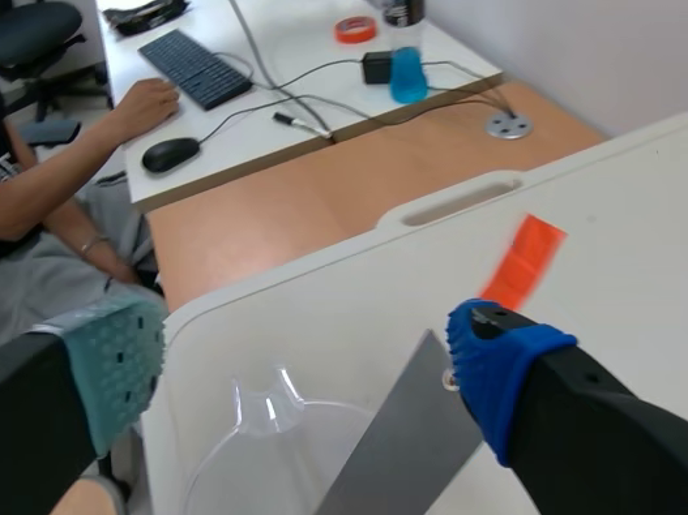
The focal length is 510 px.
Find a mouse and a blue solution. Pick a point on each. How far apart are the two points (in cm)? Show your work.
Mouse: pixel (167, 154), depth ≈ 85.8 cm
Blue solution: pixel (407, 86), depth ≈ 88.2 cm
Gap in the image plane ≈ 42.6 cm
Depth gap = 88.2 − 85.8 = 2.4 cm
Straight-line distance = √(gap in the image plane² + depth gap²) = √(42.6² + 2.4²) = 42.7 cm
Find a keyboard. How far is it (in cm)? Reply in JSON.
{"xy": [191, 67], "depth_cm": 107.0}
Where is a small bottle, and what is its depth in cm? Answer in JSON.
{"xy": [407, 17], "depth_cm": 78.3}
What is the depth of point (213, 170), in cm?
84.4
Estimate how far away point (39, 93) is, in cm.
245.9
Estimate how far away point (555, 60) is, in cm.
81.0
